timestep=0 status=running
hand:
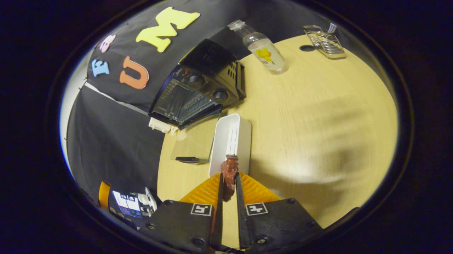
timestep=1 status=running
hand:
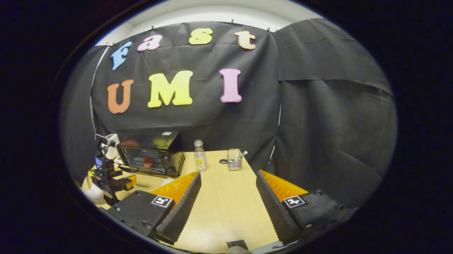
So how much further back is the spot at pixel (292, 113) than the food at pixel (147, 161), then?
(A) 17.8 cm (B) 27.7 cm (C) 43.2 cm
B
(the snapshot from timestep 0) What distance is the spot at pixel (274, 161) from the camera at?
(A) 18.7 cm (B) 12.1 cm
A
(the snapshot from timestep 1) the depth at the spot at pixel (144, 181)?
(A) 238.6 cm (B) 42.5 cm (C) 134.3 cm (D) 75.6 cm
B
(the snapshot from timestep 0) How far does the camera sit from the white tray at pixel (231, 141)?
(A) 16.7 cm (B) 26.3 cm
B
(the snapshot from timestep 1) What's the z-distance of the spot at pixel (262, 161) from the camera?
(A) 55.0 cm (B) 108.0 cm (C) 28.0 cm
B
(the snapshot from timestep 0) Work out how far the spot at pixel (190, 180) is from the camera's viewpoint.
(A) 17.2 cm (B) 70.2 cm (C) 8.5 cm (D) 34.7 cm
D
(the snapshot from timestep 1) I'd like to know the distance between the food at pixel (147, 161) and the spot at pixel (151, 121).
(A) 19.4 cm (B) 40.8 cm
B
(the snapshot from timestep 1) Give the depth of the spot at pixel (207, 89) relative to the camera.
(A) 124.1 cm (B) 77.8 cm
B
